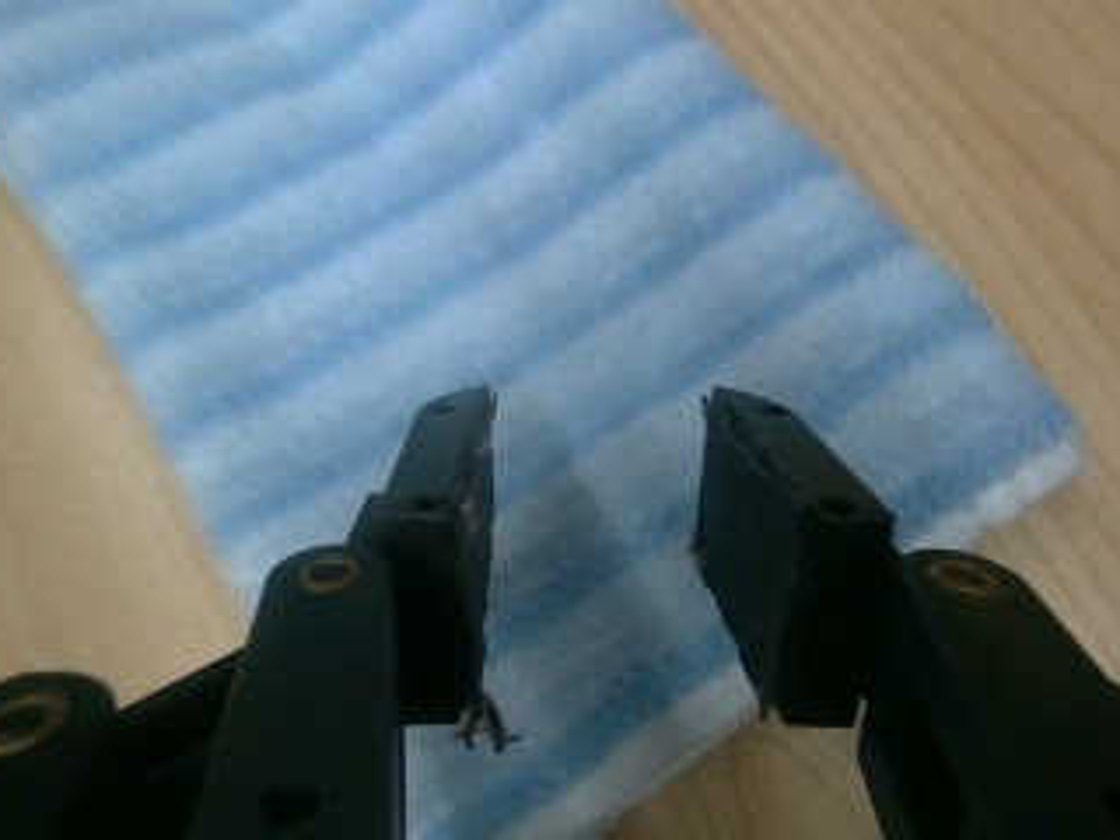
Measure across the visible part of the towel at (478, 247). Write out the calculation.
Actual span ≈ 14.4 cm
Edge pixels: (175, 466), (729, 68)
Apparent span = √((729 − 175)² + (466 − 68)²) = 682 px
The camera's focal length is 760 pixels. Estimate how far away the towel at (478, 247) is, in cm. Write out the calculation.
Distance from the camera = focal length × actual span / apparent span = 760 × 14.4 / 682 = 16.0 cm
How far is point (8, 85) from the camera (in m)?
0.174
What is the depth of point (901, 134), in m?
0.163
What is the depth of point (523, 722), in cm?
13.1
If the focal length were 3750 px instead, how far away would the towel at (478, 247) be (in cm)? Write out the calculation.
Distance from the camera = focal length × actual span / apparent span = 3750 × 14.4 / 682 = 79.2 cm
